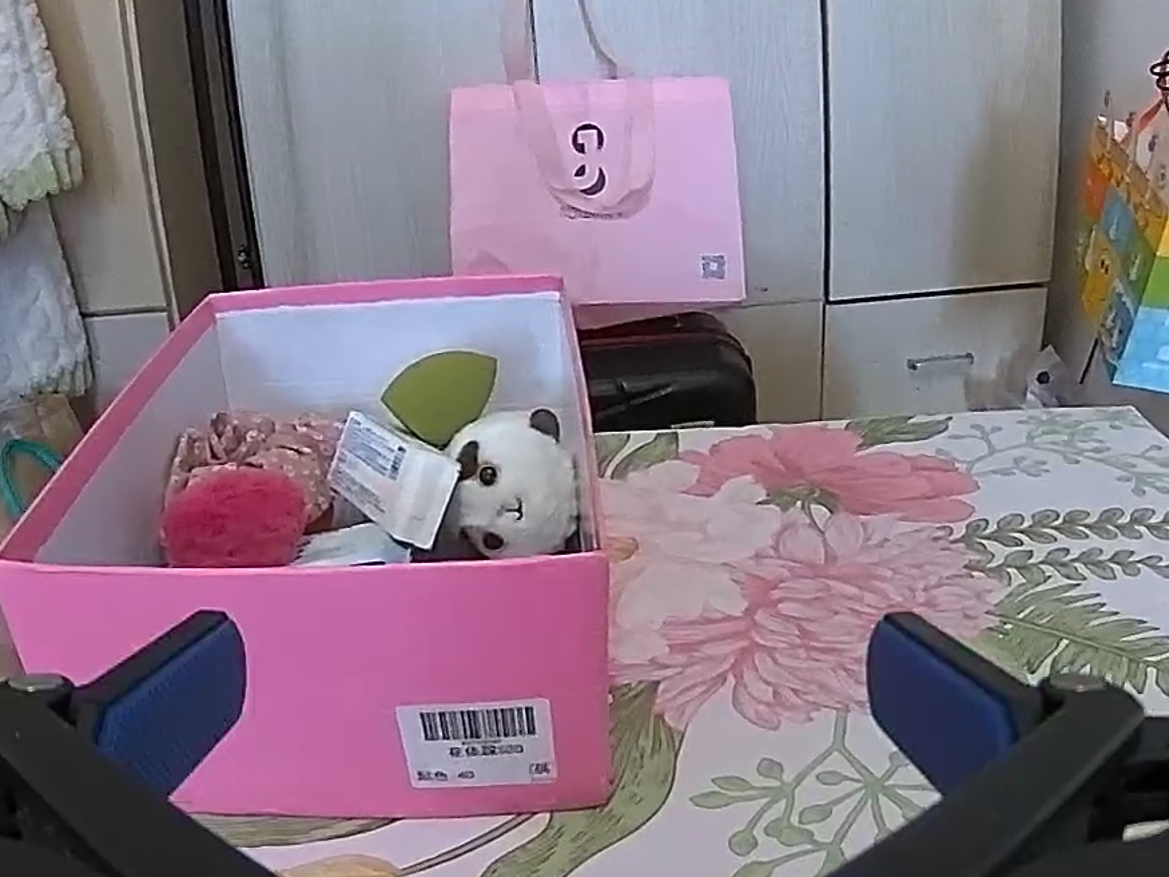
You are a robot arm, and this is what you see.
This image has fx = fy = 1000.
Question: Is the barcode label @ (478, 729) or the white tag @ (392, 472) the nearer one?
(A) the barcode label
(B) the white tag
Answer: (A)

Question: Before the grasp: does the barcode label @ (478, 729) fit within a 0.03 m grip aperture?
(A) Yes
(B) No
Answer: (B)

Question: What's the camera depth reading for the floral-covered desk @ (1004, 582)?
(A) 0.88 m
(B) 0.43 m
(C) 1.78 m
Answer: (B)

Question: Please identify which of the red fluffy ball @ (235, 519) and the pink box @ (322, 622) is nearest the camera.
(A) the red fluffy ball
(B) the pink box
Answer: (B)

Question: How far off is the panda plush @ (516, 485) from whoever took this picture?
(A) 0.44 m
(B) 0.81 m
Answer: (A)

